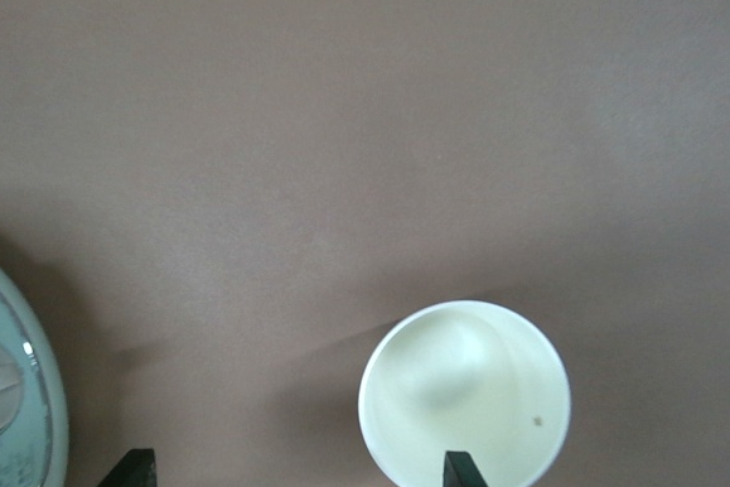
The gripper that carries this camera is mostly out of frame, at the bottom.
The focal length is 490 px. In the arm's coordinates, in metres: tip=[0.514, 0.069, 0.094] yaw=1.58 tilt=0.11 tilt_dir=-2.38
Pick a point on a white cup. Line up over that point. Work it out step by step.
White cup: at (465, 376)
Going straight down, the gripper lands at: (326, 406)
Offset right in the picture ≈ 0.074 m
Offset up in the picture ≈ 0.016 m
Picture right, in the arm's axes = (cos(yaw), sin(yaw)) = (cos(1.58), sin(1.58)) = (-0.009, 1.000)
Picture up, in the arm's axes = (-sin(yaw), cos(yaw)) = (-1.000, -0.009)
Move = offset right * picture right + offset up * picture up = 0.074 * (-0.009, 1.000) + 0.016 * (-1.000, -0.009) = (-0.017, 0.074) m
New position = tip + move = (0.514, 0.069) + (-0.017, 0.074) = (0.497, 0.143) m
Length of the move = sqrt((-0.017)^2 + 0.074^2) = 0.076 m
Lined up to begin with (within 0.02 m)? 0.076 >= 0.02, so no
